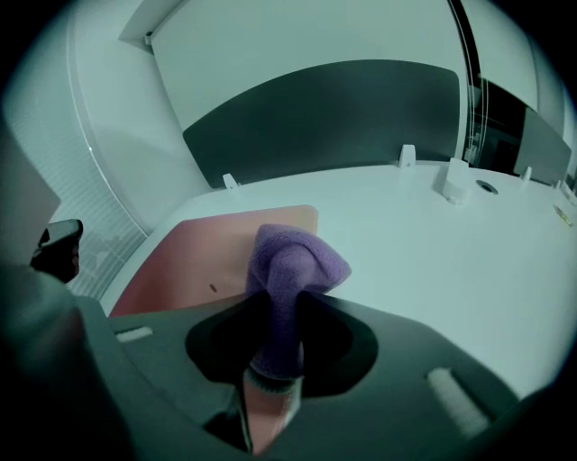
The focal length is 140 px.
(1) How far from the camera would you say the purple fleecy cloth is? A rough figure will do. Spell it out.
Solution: Four inches
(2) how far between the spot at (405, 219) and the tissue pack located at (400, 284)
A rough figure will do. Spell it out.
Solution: Not in view
